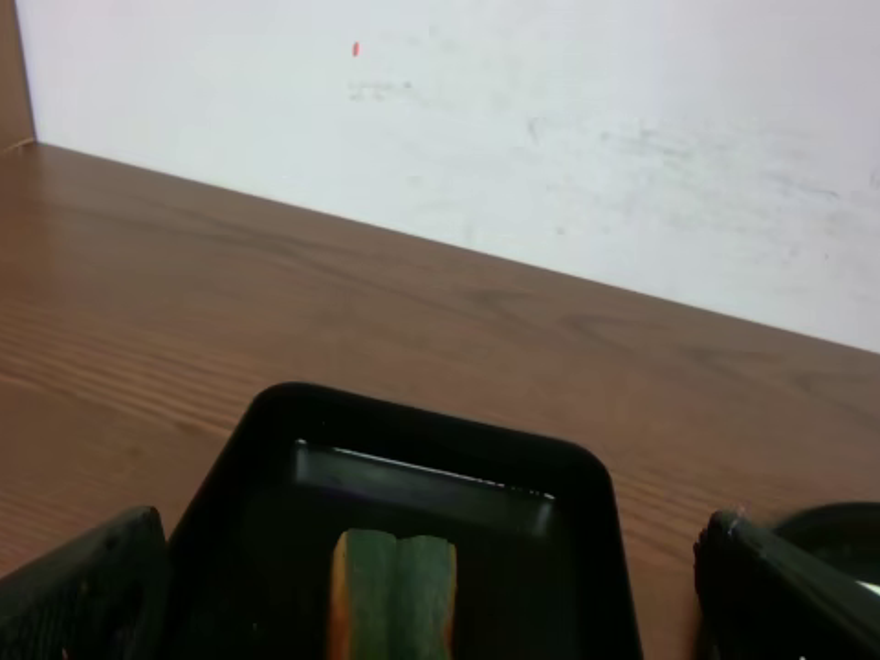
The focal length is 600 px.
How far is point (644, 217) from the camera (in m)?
0.571
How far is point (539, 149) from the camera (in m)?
0.560
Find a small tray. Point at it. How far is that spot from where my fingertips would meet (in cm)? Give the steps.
Where the fingertips would meet: pixel (427, 541), depth ≈ 9.5 cm
Small tray: pixel (338, 461), depth ≈ 33.0 cm
Forward = object depth − fingertip depth = 33.0 − 9.5 = 23.5 cm
Right of the fingertips ≈ -5.2 cm
Down from the fingertips ≈ 3.8 cm
Total distance = √(forward² + right² + down²) = √(23.5² + (-5.2)² + 3.8²) = 24.4 cm
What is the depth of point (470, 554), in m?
0.296
